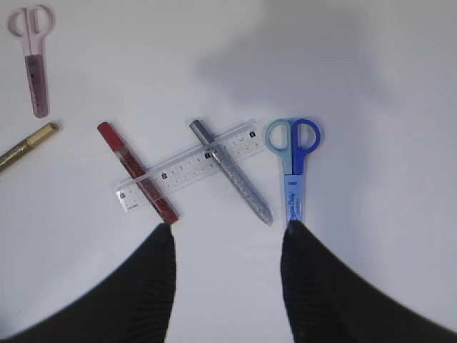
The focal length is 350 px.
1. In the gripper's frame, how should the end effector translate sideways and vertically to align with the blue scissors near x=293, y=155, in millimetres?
right: 70 millimetres, then down: 68 millimetres
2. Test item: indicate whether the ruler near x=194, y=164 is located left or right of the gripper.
left
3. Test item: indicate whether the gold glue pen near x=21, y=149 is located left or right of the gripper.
left
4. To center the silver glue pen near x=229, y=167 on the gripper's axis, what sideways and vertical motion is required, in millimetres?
right: 7 millimetres, then down: 81 millimetres
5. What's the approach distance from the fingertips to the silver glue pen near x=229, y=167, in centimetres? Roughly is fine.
approx. 22 centimetres
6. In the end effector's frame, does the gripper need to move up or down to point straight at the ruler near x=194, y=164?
down
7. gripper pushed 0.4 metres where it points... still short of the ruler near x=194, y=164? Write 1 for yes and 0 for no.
0
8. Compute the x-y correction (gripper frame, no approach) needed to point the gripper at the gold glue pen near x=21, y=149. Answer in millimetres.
left: 222 millimetres, then down: 80 millimetres
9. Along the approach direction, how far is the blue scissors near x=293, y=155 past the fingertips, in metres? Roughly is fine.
approx. 0.22 metres
